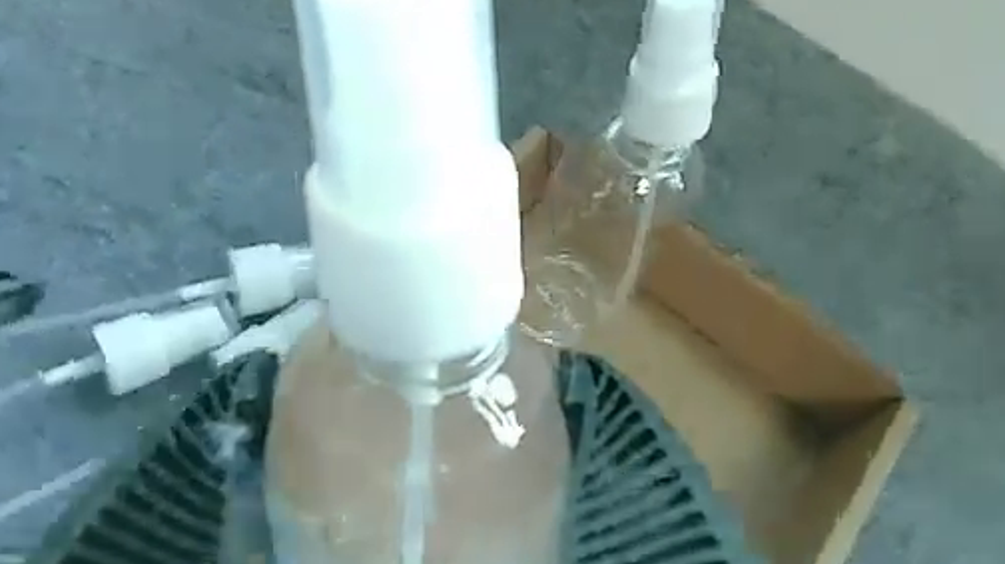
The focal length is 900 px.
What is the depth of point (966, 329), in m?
0.35
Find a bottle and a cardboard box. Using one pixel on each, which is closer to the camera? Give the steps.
Bottle: pixel (621, 184), depth ~ 25.0 cm
Cardboard box: pixel (798, 427), depth ~ 31.0 cm
Depths: 25.0 < 31.0
Answer: bottle
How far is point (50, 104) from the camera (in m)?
0.34
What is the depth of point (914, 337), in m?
0.34
